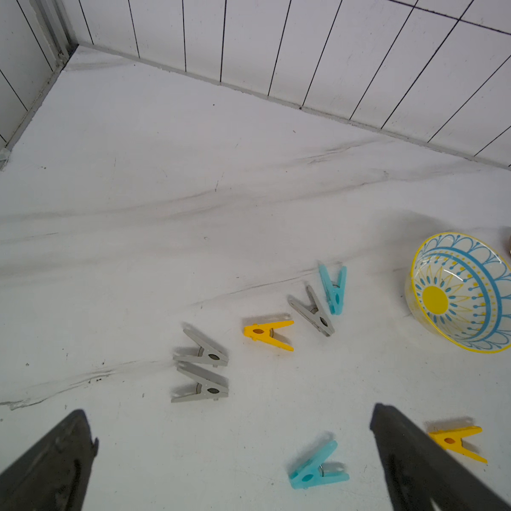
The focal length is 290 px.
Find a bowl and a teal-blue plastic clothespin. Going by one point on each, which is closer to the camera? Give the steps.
Bowl: at (462, 288), depth ≈ 33.9 cm
Teal-blue plastic clothespin: at (309, 476), depth ≈ 27.0 cm
Comparison: 27.0 < 33.9
Closer to the camera: teal-blue plastic clothespin
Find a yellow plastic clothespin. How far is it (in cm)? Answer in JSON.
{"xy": [454, 442], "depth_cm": 28.9}
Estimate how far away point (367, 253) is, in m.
0.361
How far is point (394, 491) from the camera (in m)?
0.081
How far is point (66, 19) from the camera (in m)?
0.426
